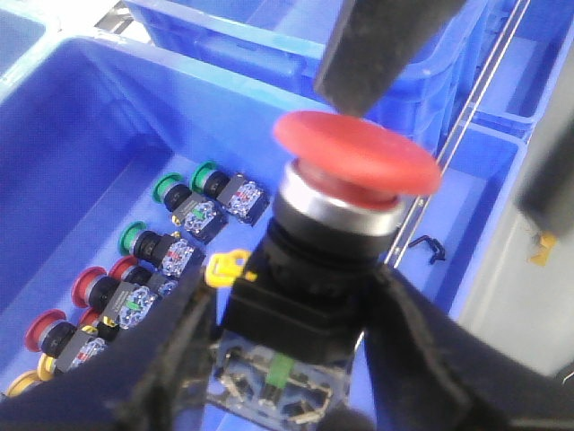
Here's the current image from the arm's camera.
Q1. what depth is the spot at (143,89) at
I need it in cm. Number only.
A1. 40.7

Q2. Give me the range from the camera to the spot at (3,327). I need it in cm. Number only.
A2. 43.5

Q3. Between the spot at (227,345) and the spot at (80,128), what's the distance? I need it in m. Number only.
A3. 0.397

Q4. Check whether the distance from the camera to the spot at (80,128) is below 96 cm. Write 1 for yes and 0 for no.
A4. 1

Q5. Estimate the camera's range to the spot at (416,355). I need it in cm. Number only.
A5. 7.9

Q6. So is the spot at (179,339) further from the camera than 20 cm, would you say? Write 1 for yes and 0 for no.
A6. 0

